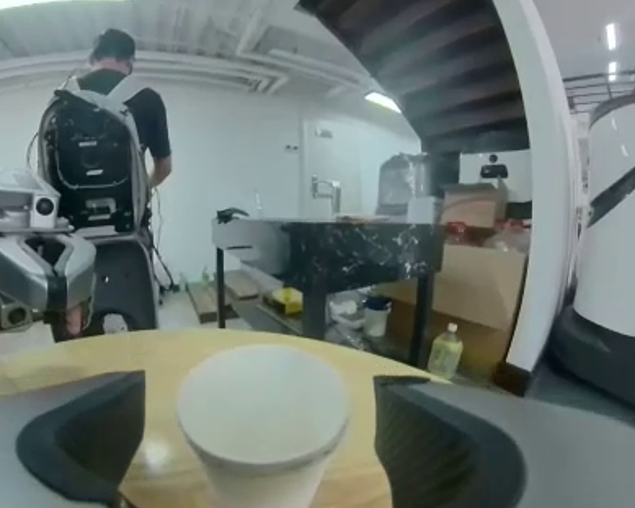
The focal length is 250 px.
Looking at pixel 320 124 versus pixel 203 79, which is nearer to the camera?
pixel 203 79

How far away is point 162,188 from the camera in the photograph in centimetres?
225.3

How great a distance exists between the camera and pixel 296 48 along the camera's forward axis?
2207mm

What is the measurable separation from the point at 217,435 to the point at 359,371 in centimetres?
19.5

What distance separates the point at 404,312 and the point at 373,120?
3.77 m

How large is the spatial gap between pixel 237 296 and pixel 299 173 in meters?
1.95

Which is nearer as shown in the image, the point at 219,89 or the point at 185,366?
the point at 185,366

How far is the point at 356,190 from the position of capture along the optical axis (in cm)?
381.4

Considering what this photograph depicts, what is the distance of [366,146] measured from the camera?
385.4cm

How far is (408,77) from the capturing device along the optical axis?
6.488 ft

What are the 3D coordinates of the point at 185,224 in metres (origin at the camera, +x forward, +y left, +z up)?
(2.452, 1.445, 0.337)

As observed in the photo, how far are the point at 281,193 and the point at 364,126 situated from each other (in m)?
1.90

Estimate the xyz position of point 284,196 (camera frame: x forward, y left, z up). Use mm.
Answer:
(3140, 406, 742)

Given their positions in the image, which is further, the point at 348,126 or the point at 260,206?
the point at 348,126

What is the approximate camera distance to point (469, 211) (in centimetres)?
124.1

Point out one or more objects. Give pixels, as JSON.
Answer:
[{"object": "white cup", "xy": [263, 430]}]

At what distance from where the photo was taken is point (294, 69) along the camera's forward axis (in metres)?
2.51

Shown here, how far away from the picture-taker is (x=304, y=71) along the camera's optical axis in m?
2.44
